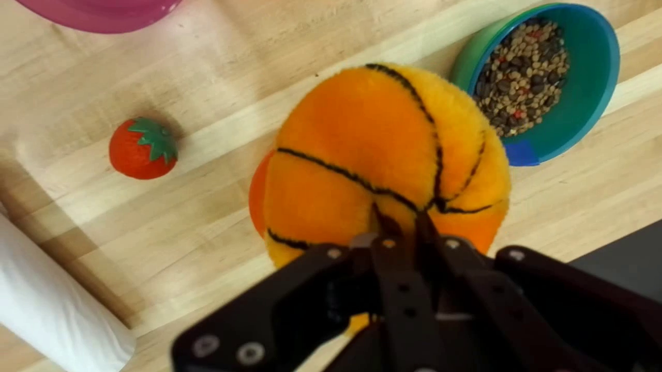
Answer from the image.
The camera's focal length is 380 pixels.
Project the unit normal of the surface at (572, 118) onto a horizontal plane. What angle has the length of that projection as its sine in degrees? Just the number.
73
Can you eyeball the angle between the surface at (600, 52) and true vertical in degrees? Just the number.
15
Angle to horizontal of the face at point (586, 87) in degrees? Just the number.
74
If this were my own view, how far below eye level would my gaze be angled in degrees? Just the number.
61
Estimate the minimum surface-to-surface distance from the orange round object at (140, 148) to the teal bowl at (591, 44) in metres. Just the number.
0.207
